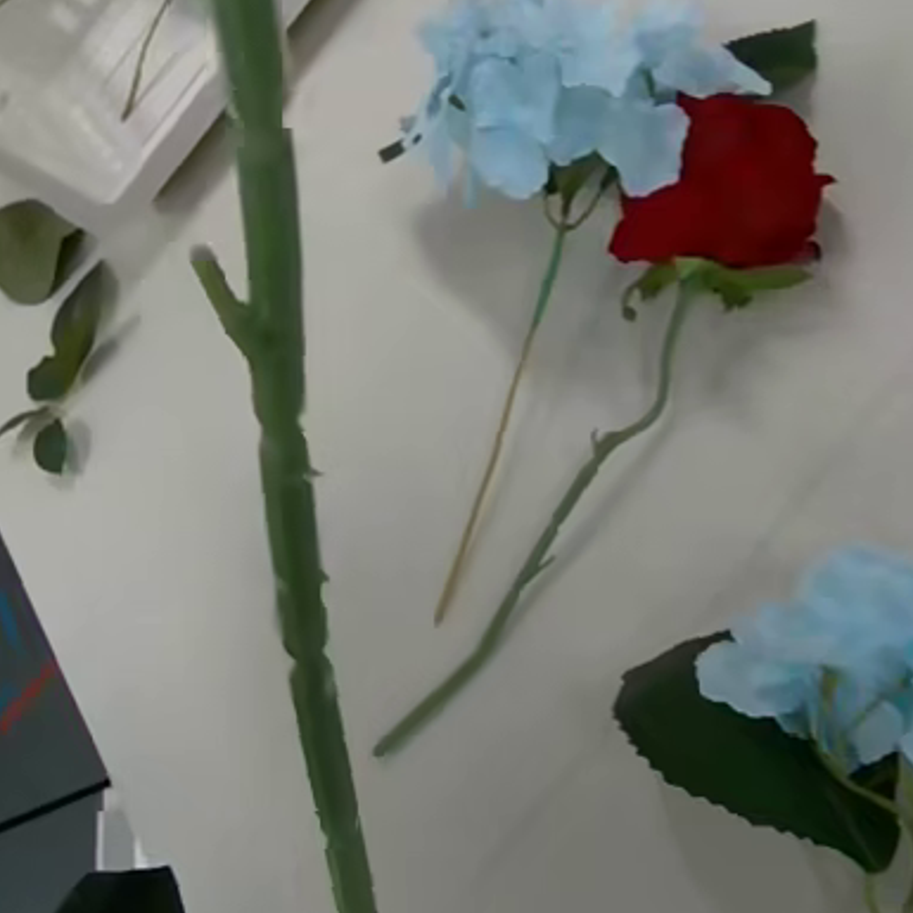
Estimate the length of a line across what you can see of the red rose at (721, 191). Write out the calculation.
Real size ≈ 6.0 cm
Edges: (718, 261), (726, 95)
Size in the image = √((726 − 718)² + (261 − 95)²) = 166 px
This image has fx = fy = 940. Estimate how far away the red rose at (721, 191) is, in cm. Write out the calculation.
Distance = focal length × real size ÷ size in the image = 940 × 6.0 ÷ 166 = 34.0 cm
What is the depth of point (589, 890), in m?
0.339
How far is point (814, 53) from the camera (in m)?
0.406
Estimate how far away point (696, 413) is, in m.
0.380
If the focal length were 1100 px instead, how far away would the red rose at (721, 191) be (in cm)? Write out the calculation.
Distance = focal length × real size ÷ size in the image = 1100 × 6.0 ÷ 166 = 39.8 cm
